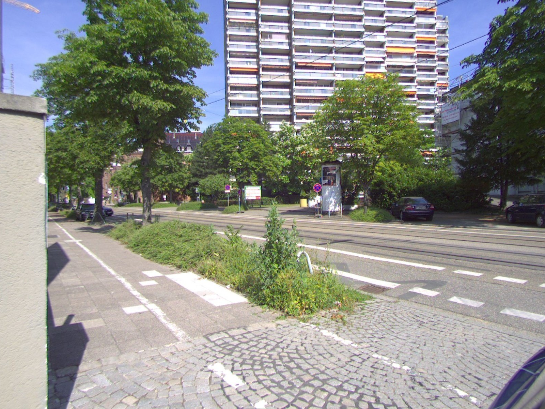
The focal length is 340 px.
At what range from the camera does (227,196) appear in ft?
185

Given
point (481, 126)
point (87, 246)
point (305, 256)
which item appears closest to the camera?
point (305, 256)

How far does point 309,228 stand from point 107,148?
1359cm

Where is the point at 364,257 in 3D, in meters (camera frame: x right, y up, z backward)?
(2.36, -1.31, -8.77)

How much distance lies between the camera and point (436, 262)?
7891 millimetres

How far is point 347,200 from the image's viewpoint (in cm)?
3309

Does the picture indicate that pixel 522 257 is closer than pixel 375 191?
Yes

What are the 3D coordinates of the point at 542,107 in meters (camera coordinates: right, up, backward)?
(13.19, 4.57, -17.08)

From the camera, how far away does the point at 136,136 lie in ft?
42.7

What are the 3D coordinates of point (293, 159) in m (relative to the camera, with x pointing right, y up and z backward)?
(2.86, 6.08, -47.47)

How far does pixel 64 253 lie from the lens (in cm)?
927

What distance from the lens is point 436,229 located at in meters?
15.0

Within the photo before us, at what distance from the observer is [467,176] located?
76.4ft

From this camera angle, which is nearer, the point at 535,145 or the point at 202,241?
the point at 202,241

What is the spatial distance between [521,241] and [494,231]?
339cm

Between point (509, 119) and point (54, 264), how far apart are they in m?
20.4

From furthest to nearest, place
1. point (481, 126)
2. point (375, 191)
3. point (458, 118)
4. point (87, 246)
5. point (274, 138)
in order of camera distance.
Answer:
point (274, 138) > point (458, 118) > point (375, 191) > point (481, 126) > point (87, 246)

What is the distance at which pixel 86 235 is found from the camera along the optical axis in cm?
1476

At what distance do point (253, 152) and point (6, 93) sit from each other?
1389 inches

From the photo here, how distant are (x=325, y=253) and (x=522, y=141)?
15.0 meters

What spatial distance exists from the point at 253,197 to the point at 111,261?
42.1 metres

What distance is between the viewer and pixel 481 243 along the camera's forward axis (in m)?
10.2

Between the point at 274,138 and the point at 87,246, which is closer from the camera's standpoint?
the point at 87,246
